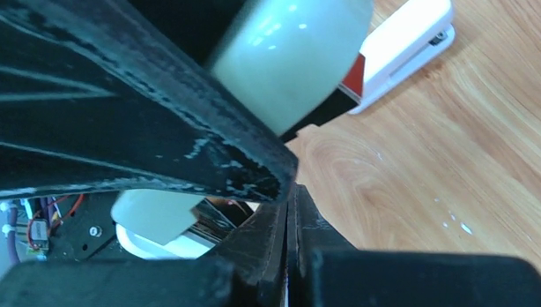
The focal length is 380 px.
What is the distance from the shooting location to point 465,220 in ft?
0.839

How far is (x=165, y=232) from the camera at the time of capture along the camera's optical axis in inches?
4.46

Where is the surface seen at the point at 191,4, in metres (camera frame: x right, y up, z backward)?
(-0.016, 0.031, -0.079)

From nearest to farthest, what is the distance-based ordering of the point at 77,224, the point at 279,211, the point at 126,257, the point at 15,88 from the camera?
the point at 15,88 → the point at 279,211 → the point at 126,257 → the point at 77,224

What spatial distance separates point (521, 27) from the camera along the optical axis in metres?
0.274

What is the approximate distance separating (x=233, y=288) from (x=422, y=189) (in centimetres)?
26.1

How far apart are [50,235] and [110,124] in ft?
1.286

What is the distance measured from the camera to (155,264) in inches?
1.37

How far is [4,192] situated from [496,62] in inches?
12.15

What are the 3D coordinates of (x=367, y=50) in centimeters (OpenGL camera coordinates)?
(7.2, 7.5, -27.2)

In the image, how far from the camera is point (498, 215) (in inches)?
9.79

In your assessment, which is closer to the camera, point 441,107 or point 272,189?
point 272,189

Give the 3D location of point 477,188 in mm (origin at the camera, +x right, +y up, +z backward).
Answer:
(145, -24, -258)

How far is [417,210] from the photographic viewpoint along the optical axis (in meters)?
0.270

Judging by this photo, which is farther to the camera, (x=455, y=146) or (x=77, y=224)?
(x=77, y=224)

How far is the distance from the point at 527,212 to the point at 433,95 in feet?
0.344

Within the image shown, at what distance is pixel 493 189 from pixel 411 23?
0.422 feet

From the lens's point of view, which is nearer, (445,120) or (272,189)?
(272,189)

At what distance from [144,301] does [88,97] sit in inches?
1.77

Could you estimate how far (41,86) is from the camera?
65 millimetres

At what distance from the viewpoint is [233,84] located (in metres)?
0.062

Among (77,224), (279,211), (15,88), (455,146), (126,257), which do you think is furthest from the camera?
(77,224)

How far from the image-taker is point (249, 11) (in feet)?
0.210
